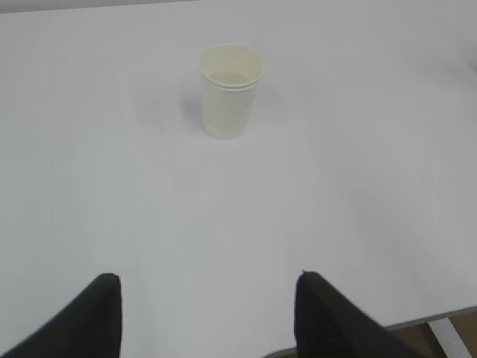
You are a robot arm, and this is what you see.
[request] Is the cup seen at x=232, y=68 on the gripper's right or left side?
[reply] Right.
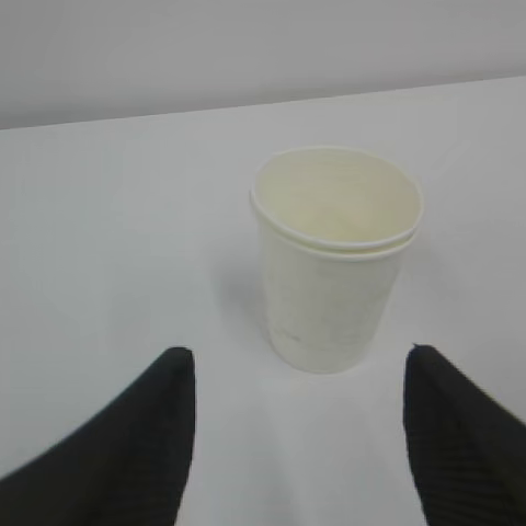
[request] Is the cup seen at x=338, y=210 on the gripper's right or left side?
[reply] Right.
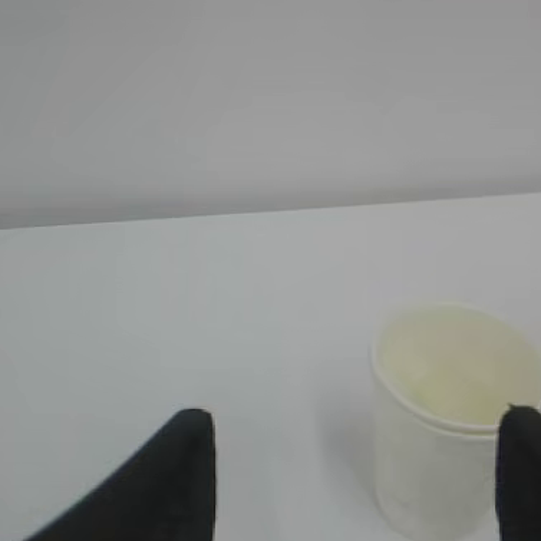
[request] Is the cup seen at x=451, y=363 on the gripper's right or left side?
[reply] Right.
